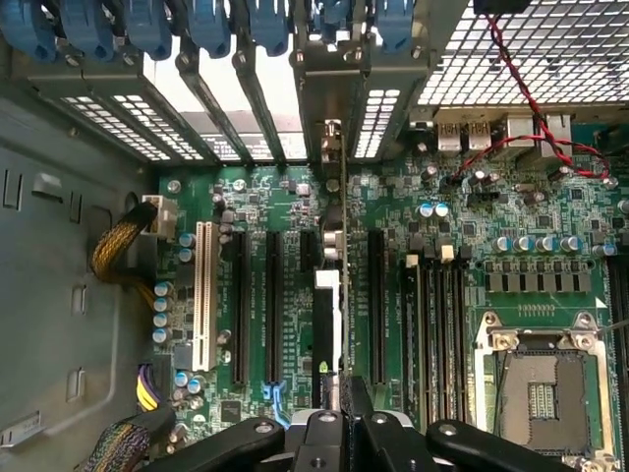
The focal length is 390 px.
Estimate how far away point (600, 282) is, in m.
0.230
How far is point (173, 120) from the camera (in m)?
0.176
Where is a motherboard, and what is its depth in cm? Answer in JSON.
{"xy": [482, 285], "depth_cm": 23.2}
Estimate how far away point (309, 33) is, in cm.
13.5
